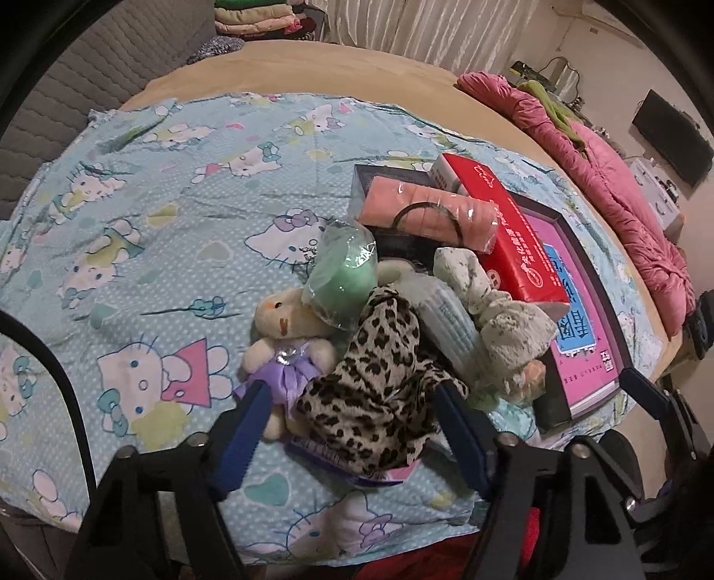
What is the depth value of the spot at pixel column 146, row 322?
a: 6.4 inches b: 3.1 inches c: 13.2 inches d: 27.2 inches
Answer: a
Tell me the distance between the spot at pixel column 305, row 162 and the Hello Kitty sheet @ column 147, row 232.
a: 16.5 inches b: 8.2 inches c: 67.6 inches d: 33.4 inches
Answer: b
distance camera the Hello Kitty sheet @ column 147, row 232
a: 17.8 inches b: 1.7 inches c: 8.1 inches d: 3.7 inches
Answer: c
How far away does the spot at pixel column 170, row 289 sit from the point where this was shot?
a: 7.2 inches b: 4.3 inches c: 12.0 inches d: 20.0 inches
Answer: a
Would the spot at pixel column 452, row 230 be farther from the viewpoint than the spot at pixel column 449, row 401?
a: No b: Yes
Answer: b
Could you estimate how far the spot at pixel column 423, row 167 is from the camera?
a: 7.4 inches b: 27.2 inches c: 52.1 inches d: 14.2 inches
Answer: d
Say the depth of the spot at pixel column 279, row 144.
a: 5.0 inches b: 12.6 inches c: 7.9 inches
Answer: b
